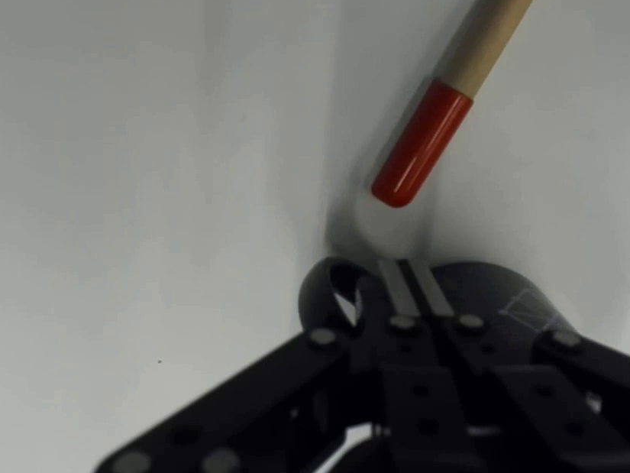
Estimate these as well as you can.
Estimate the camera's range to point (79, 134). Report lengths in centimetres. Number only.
23.1
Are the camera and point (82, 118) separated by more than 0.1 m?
yes
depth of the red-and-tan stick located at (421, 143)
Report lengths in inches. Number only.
8.3
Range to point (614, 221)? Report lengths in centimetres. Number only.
22.8
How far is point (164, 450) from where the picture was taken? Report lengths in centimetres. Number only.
8.6
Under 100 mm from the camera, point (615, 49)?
no
